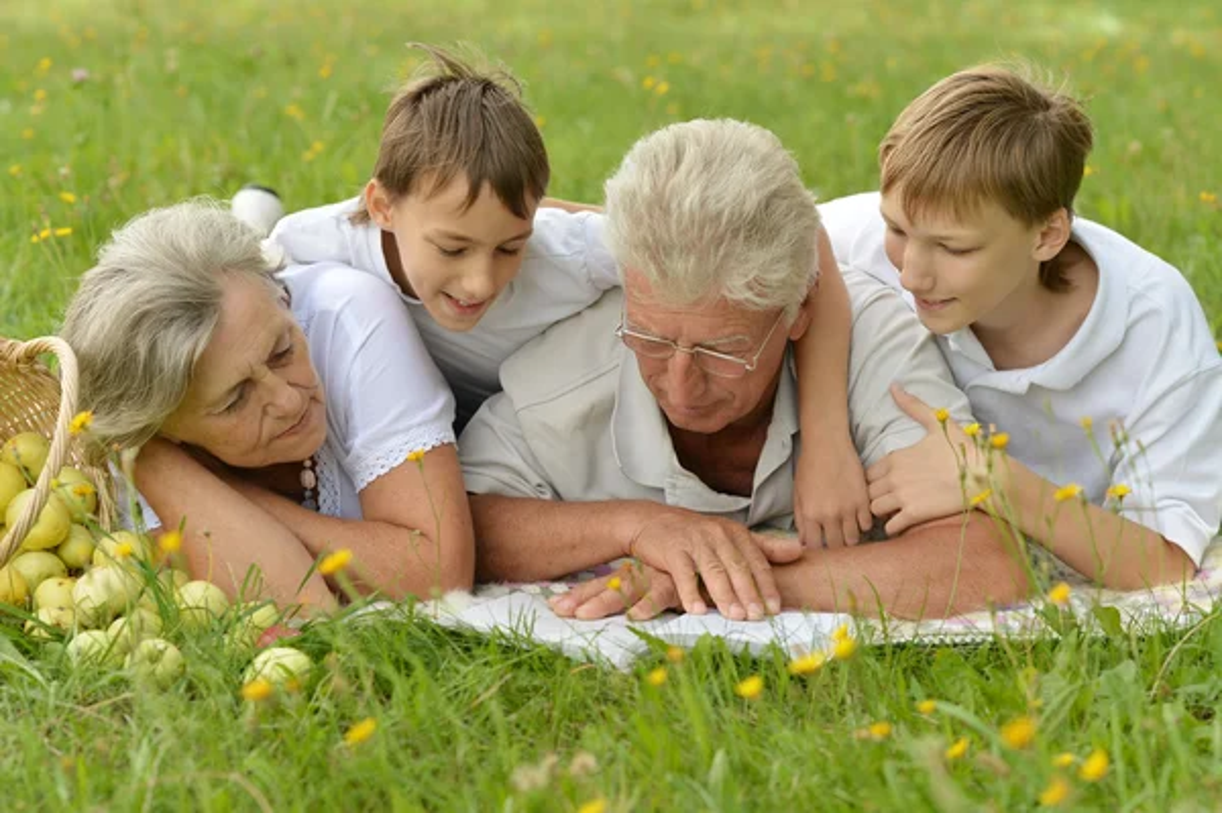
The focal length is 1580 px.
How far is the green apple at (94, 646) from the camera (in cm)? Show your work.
Edge pixels: (65, 648), (117, 647)
True size: about 10.2 cm
Size in the image = sqrt((117 - 65)^2 + (648 - 647)^2) = 52 px
Distance = focal length * true size / size in the image = 1580 * 10.2 / 52 = 309.9 cm
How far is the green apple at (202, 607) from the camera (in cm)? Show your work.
Edge pixels: (176, 602), (229, 602)
True size: about 11.1 cm
Size in the image = 229 - 176 = 53 px
Distance = focal length * true size / size in the image = 1580 * 11.1 / 53 = 330.9 cm
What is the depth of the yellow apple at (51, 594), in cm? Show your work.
Edge pixels: (33, 593), (72, 593)
True size: about 8.5 cm
Size in the image = 72 - 33 = 39 px
Distance = focal length * true size / size in the image = 1580 * 8.5 / 39 = 344.4 cm
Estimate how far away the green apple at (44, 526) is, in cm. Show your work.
Edge pixels: (4, 521), (71, 521)
True size: about 15.3 cm
Size in the image = 71 - 4 = 67 px
Distance = focal length * true size / size in the image = 1580 * 15.3 / 67 = 360.8 cm
